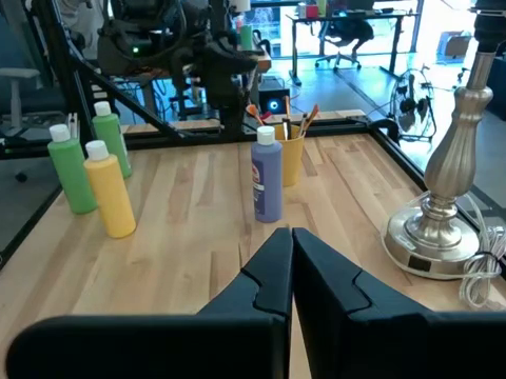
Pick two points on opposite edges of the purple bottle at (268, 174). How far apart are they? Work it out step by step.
Real size ~ 4.6 cm
Opposite edges: (253, 174), (281, 174)
Size in pixels = 281 - 253 = 28 px
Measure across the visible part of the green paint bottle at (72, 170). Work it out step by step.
Real size ~ 16.4 cm
Opposite edges: (56, 126), (87, 212)
Size in pixels = sqrt((87 - 56)**2 + (212 - 126)**2) = 91 px
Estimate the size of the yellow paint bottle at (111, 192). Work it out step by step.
Real size ~ 16.2 cm
Opposite edges: (94, 141), (125, 235)
Size in pixels = sqrt((125 - 94)**2 + (235 - 141)**2) = 99 px
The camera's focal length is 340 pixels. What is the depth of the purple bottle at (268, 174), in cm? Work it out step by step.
Distance = focal length * real size / size in pixels = 340 * 4.6 / 28 = 55.9 cm
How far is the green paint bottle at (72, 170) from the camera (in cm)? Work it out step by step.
Distance = focal length * real size / size in pixels = 340 * 16.4 / 91 = 61.3 cm
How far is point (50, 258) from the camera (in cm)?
53.3
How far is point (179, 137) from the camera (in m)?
0.874
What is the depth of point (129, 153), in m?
0.861
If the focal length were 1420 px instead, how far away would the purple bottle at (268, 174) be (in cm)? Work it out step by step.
Distance = focal length * real size / size in pixels = 1420 * 4.6 / 28 = 233.3 cm
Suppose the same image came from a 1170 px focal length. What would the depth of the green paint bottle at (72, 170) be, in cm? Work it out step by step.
Distance = focal length * real size / size in pixels = 1170 * 16.4 / 91 = 210.9 cm
